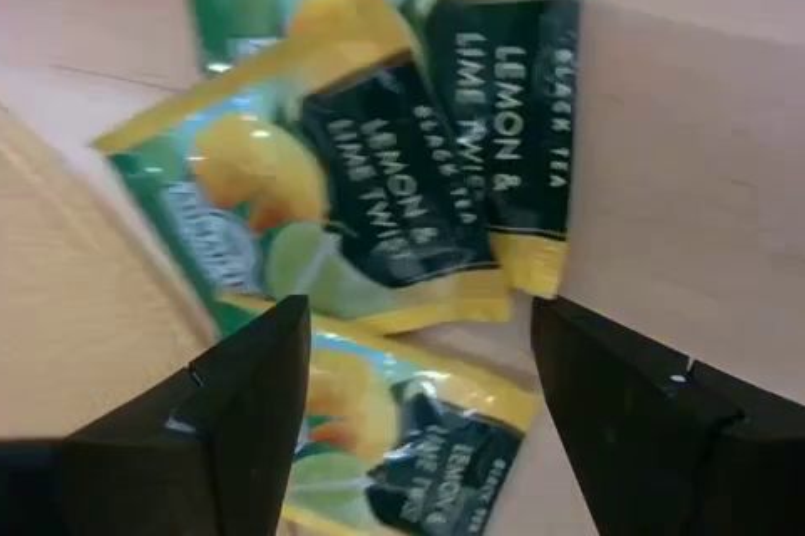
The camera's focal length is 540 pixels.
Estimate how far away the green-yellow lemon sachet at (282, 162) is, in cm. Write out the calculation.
True size ≈ 6.1 cm
Edges: (239, 62), (352, 322)
Apparent size = √((352 - 239)² + (322 - 62)²) = 283 px
Depth = focal length × true size / apparent size = 540 × 6.1 / 283 = 11.6 cm
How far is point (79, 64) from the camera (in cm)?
13.4
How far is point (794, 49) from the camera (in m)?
0.09
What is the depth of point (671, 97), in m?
0.10
